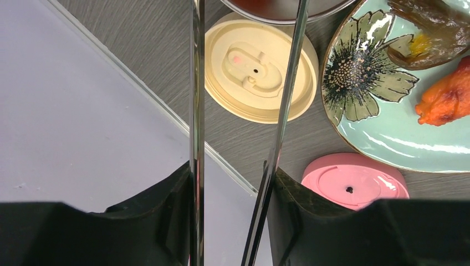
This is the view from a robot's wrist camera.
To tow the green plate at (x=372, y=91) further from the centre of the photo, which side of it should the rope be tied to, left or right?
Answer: right
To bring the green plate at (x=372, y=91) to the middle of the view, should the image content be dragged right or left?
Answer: left
